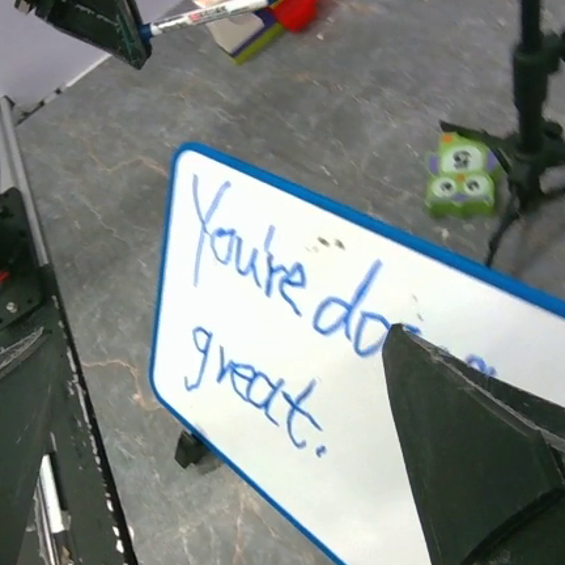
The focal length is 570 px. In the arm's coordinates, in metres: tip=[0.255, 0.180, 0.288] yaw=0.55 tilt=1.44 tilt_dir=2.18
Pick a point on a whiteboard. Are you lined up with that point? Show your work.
Whiteboard: at (291, 280)
Going straight down, the gripper lands at: (372, 482)
Error right in the picture ≈ -0.022 m
Error up in the picture ≈ 0.102 m
Picture right, in the arm's axes = (cos(yaw), sin(yaw)) = (cos(0.55), sin(0.55)) = (0.853, 0.523)
Picture up, in the arm's axes = (-sin(yaw), cos(yaw)) = (-0.523, 0.853)
Move = error right × picture right + error up × picture up = -0.022 × (0.853, 0.523) + 0.102 × (-0.523, 0.853) = (-0.072, 0.075) m
New position = tip + move = (0.255, 0.180) + (-0.072, 0.075) = (0.183, 0.255) m
Distance to move = √((-0.072)² + 0.075²) = 0.104 m
Lined up (within 0.02 m)? 0.104 ≥ 0.02, so no
